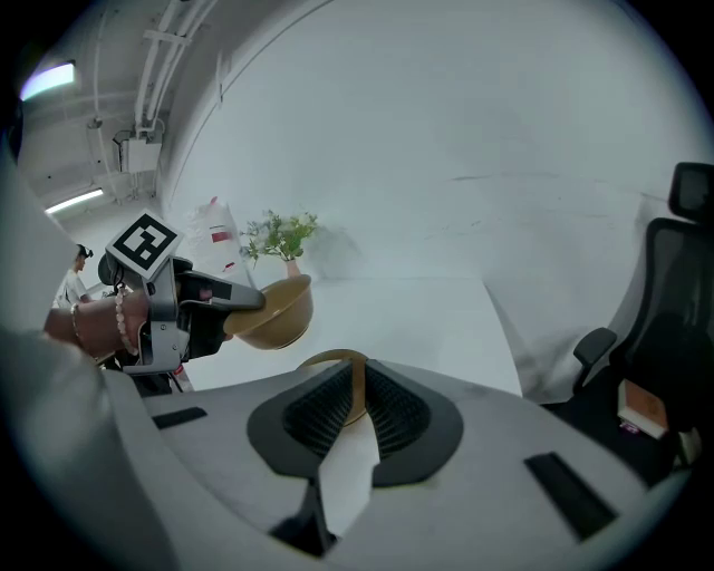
Taking 1 metre as the threshold, is point 328,298 beyond it from the camera? Return a boolean. false
Depth to point 245,171, please. 0.752 metres
What's the depth to point 258,268? 1.001 metres
